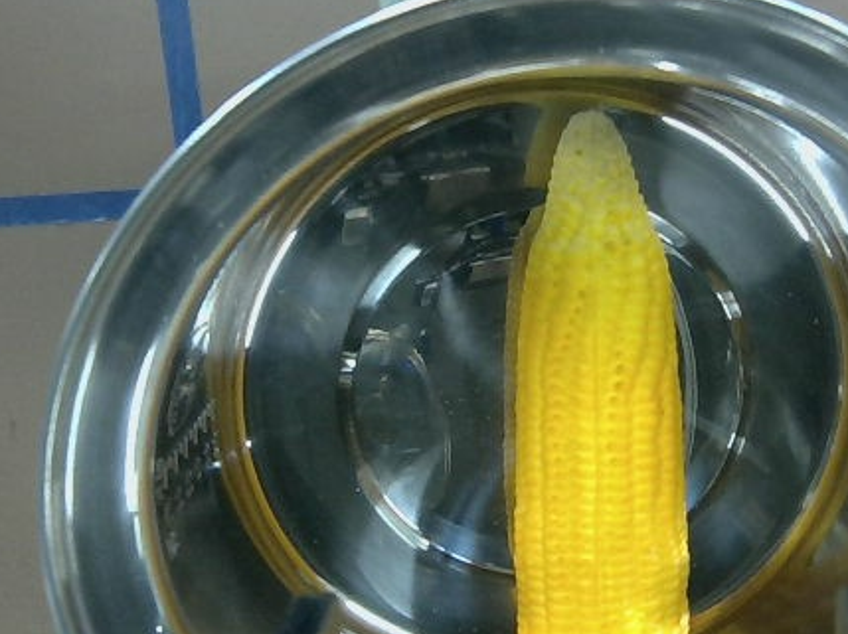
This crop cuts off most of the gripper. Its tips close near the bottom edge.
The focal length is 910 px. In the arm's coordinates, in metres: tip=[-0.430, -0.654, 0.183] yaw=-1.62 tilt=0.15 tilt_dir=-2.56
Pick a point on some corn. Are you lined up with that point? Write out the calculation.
Corn: at (595, 473)
Spot straight below the gripper: (527, 430)
Error right in the picture ≈ 0.017 m
Error up in the picture ≈ -0.008 m
Picture right, in the arm's axes = (cos(yaw), sin(yaw)) = (cos(-1.62), sin(-1.62)) = (-0.049, -0.999)
Picture up, in the arm's axes = (-sin(yaw), cos(yaw)) = (0.999, -0.049)
Move = error right · picture right + error up · picture up = 0.017 · (-0.049, -0.999) + (-0.008) · (0.999, -0.049) = (-0.009, -0.017) m
New position = tip + move = (-0.430, -0.654) + (-0.009, -0.017) = (-0.439, -0.671) m
Distance to move = √((-0.009)² + (-0.017)²) = 0.019 m
Lined up (within 0.02 m)? 0.019 < 0.02, so yes
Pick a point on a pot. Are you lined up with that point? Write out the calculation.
Pot: at (275, 413)
Spot straight below the gripper: (527, 430)
Error right in the picture ≈ -0.074 m
Error up in the picture ≈ -0.007 m
Picture right, in the arm's axes = (cos(yaw), sin(yaw)) = (cos(-1.62), sin(-1.62)) = (-0.049, -0.999)
Picture up, in the arm's axes = (-sin(yaw), cos(yaw)) = (0.999, -0.049)
Move = error right · picture right + error up · picture up = -0.074 · (-0.049, -0.999) + (-0.007) · (0.999, -0.049) = (-0.003, 0.074) m
New position = tip + move = (-0.430, -0.654) + (-0.003, 0.074) = (-0.433, -0.580) m
Distance to move = √((-0.003)² + 0.074²) = 0.074 m
Lined up (within 0.02 m)? 0.074 ≥ 0.02, so no
